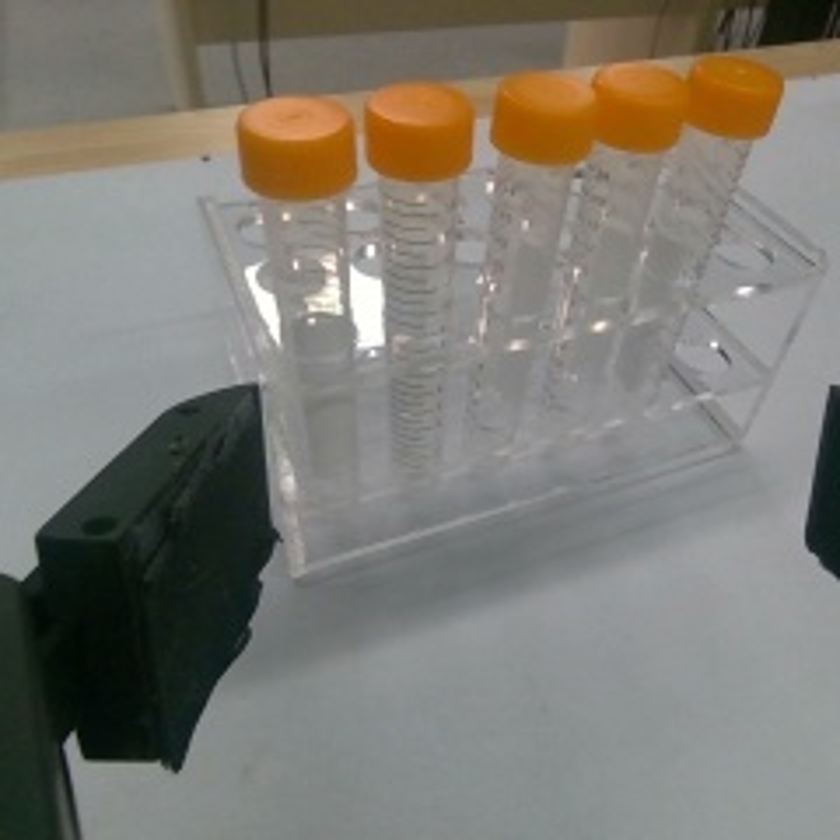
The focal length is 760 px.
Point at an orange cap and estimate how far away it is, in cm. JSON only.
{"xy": [295, 131], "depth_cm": 13.0}
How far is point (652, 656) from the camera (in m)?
0.198
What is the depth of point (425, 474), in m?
0.210
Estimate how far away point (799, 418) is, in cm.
26.7
